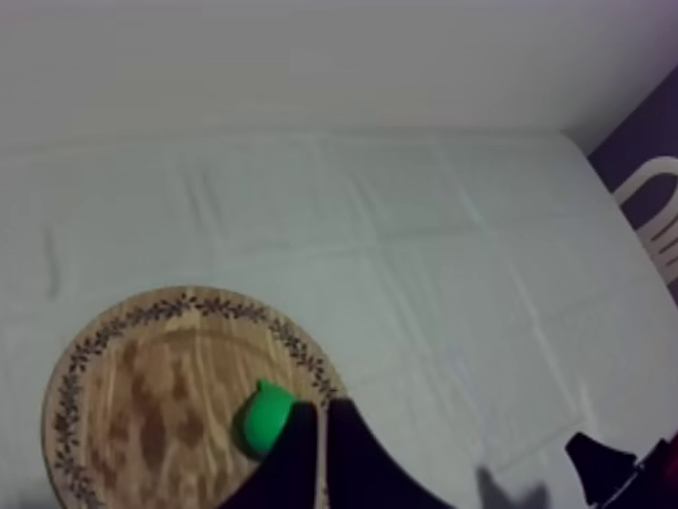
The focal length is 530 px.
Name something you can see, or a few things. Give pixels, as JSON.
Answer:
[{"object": "pear", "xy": [267, 418]}]

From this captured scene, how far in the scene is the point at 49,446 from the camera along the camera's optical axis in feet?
1.348

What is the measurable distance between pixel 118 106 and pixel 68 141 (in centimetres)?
8.3

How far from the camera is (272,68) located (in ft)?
2.085

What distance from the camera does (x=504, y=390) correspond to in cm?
66.8

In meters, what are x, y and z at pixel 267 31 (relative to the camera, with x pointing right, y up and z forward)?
(-0.083, 0.265, 0.577)

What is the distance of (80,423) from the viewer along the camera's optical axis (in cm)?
43.8

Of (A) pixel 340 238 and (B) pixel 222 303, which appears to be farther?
(A) pixel 340 238

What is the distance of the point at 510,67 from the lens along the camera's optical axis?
826 mm

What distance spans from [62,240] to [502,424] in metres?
0.589

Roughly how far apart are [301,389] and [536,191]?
63.1cm

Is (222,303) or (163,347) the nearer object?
(163,347)

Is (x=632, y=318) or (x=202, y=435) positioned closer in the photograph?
(x=202, y=435)

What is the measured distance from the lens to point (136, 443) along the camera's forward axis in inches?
17.99

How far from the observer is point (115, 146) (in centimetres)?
62.3

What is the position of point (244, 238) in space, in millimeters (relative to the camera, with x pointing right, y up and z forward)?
(-115, 19, 630)

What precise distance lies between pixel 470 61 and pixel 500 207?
0.253 metres

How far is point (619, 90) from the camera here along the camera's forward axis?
1056mm
